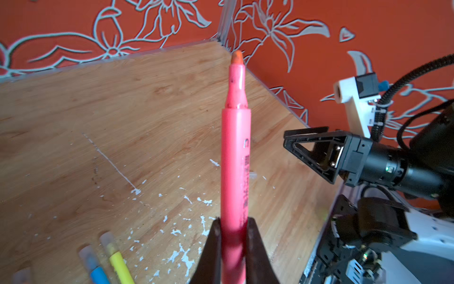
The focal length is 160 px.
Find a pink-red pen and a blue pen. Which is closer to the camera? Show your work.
Pink-red pen: at (235, 148), depth ≈ 7.5 cm
Blue pen: at (98, 272), depth ≈ 24.2 cm
Depths: 7.5 < 24.2
Closer to the camera: pink-red pen
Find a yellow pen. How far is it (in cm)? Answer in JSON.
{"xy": [120, 266], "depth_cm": 25.0}
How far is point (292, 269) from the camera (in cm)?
33.5
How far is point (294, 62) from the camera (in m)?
0.610
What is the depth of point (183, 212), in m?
0.325
